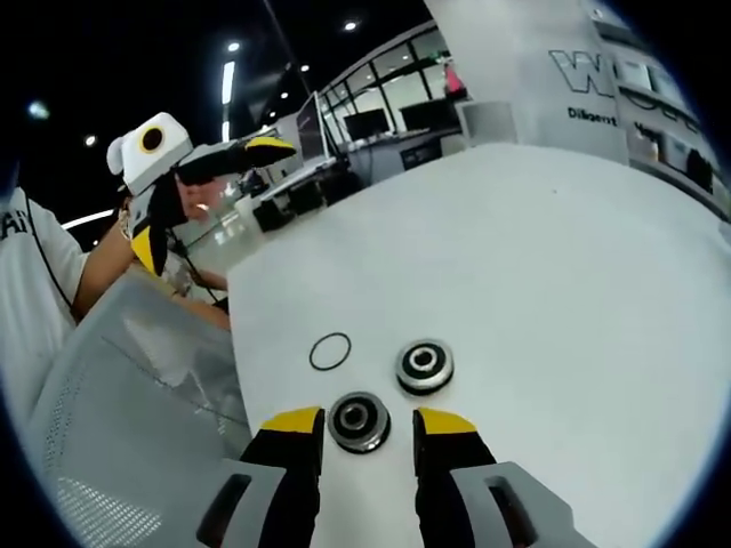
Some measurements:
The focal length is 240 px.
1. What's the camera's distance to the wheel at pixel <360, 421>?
I'd say 5.5 in.
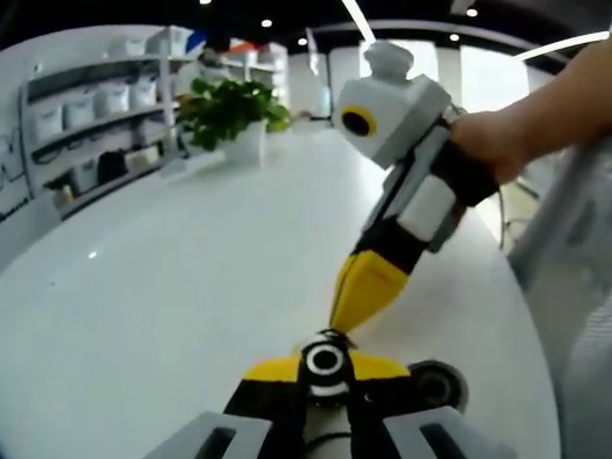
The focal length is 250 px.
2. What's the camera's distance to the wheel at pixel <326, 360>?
I'd say 4.3 in.
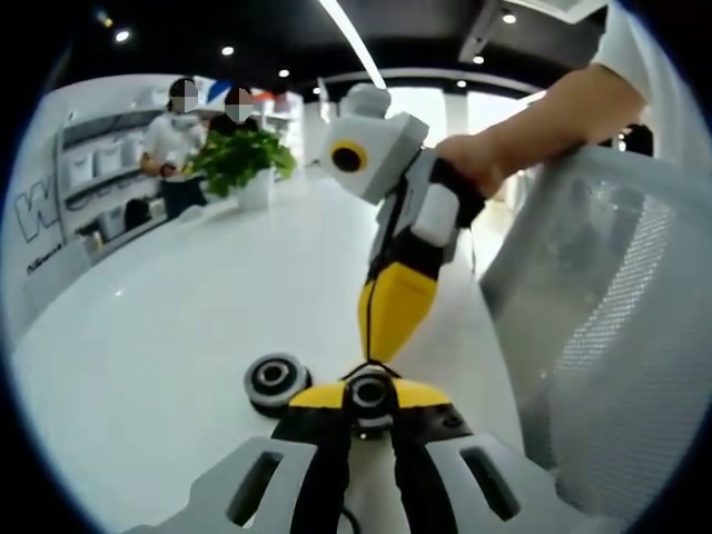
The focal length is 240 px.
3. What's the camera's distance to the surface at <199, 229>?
I'd say 23.0 in.
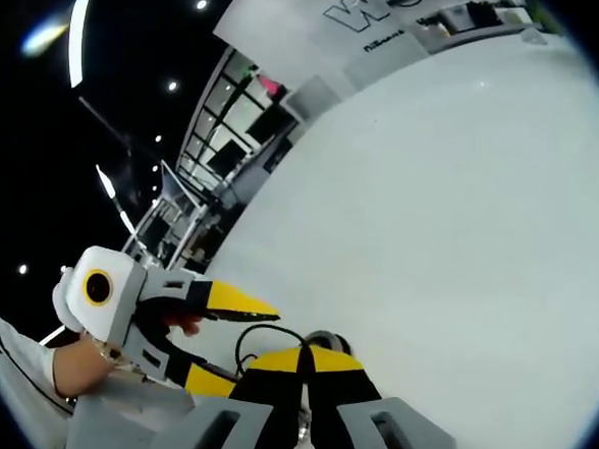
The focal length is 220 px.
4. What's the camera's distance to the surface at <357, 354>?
I'd say 4.9 in.
